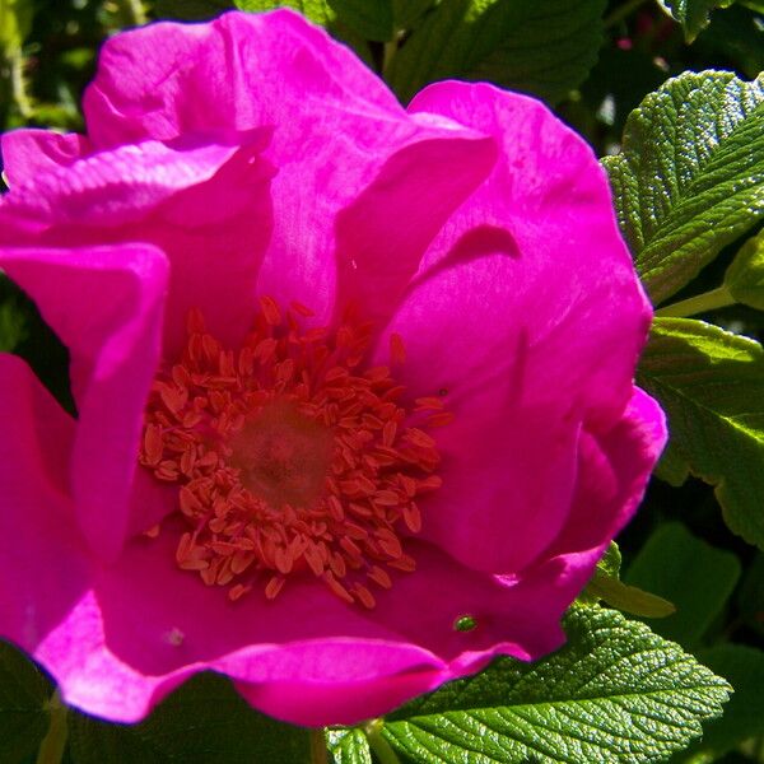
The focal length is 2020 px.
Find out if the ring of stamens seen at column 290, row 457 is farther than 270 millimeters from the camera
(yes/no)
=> no
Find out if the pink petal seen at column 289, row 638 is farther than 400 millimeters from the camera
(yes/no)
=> no
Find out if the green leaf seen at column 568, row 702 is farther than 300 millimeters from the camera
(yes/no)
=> no
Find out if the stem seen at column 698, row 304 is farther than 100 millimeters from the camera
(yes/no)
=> yes
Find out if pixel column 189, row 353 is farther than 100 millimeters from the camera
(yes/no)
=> yes
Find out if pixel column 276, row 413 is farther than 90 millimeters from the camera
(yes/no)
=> yes
